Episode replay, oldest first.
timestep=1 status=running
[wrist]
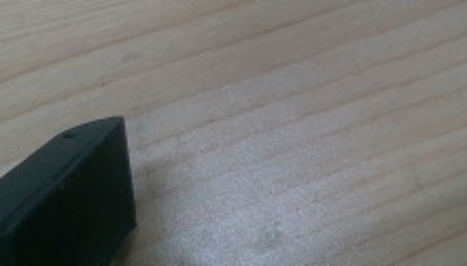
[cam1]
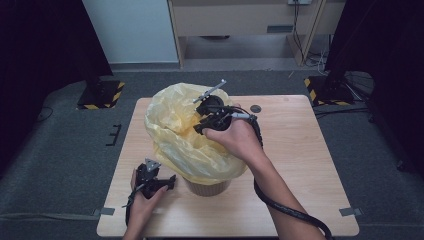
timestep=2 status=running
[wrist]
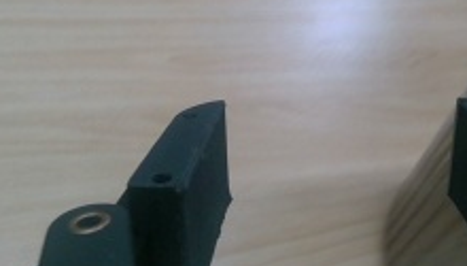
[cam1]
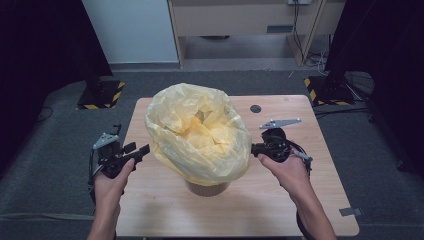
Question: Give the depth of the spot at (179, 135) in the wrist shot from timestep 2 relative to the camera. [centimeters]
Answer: 8.9 centimeters

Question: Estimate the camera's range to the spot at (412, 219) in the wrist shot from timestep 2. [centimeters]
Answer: 25.9 centimeters

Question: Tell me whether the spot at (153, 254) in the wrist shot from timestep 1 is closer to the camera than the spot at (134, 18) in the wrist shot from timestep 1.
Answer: yep

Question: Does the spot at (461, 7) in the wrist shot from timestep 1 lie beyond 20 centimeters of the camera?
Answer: nope

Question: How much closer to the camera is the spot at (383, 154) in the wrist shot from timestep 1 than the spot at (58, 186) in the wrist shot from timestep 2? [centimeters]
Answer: 18.4 centimeters

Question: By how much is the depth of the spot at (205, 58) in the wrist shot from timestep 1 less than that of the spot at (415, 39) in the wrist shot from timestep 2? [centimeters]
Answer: 31.7 centimeters

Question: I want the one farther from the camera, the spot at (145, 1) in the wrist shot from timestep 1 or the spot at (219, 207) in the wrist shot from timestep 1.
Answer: the spot at (145, 1) in the wrist shot from timestep 1

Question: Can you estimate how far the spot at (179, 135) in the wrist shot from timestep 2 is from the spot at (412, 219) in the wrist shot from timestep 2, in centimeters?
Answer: 21.0 centimeters

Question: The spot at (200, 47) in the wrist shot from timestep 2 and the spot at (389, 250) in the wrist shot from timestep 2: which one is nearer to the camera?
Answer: the spot at (389, 250) in the wrist shot from timestep 2

